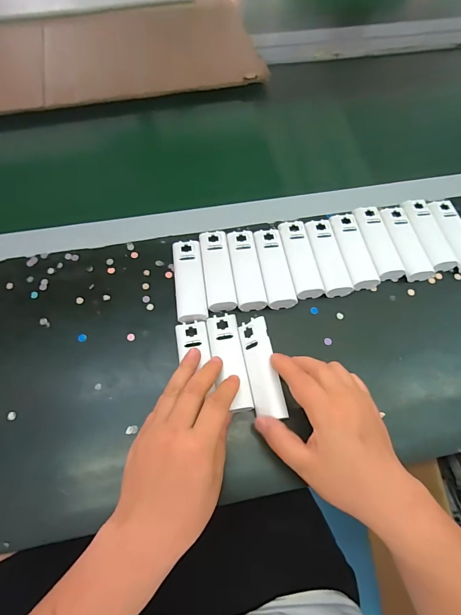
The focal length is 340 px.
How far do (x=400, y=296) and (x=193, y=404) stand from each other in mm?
277

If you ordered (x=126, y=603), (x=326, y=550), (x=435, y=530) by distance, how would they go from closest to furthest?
1. (x=126, y=603)
2. (x=435, y=530)
3. (x=326, y=550)

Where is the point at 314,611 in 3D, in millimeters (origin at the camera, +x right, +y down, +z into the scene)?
(96, 349, 392)

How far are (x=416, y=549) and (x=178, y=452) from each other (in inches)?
7.68

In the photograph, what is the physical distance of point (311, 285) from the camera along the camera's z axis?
0.39 meters

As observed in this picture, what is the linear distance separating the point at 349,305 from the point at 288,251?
0.312 ft

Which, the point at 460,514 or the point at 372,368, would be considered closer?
the point at 372,368

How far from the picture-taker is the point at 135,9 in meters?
0.66

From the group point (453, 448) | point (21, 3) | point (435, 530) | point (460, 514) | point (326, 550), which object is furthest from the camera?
point (460, 514)

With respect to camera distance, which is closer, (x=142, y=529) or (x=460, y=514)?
(x=142, y=529)

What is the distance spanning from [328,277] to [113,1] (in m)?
0.70

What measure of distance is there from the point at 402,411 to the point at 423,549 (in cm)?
11.9

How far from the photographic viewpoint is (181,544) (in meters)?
0.26

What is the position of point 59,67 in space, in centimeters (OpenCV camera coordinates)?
(-29.3, -41.2, 58.5)

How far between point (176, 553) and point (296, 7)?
6.298 ft

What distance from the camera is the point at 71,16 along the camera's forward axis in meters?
0.64

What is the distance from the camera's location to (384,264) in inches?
15.84

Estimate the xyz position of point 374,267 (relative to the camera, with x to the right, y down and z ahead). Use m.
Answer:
(0.169, -0.047, 0.401)

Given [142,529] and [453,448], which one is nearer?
[142,529]

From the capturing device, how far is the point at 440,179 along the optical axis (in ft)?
1.51

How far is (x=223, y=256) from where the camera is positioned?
40.5cm

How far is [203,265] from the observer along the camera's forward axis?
40.1 cm

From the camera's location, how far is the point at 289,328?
38.2 centimetres
